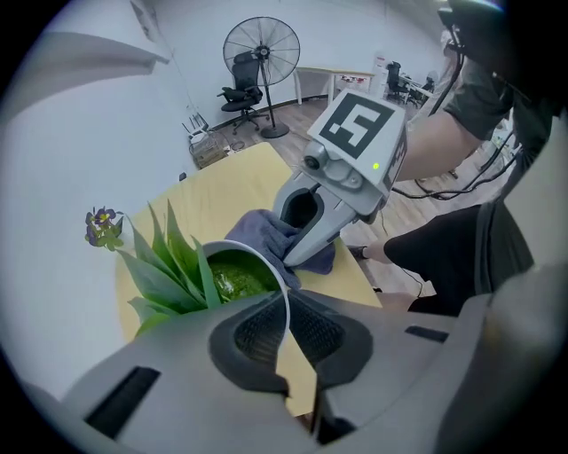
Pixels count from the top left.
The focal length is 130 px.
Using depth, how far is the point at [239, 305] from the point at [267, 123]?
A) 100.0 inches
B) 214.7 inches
A
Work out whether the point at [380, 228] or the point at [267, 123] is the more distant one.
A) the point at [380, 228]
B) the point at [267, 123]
B
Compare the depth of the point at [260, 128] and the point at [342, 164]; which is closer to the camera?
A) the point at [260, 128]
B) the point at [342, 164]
B
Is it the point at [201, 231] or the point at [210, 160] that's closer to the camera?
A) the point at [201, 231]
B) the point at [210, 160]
A
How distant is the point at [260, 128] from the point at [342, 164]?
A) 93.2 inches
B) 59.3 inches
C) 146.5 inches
A
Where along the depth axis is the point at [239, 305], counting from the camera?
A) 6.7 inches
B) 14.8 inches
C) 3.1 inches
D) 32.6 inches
C
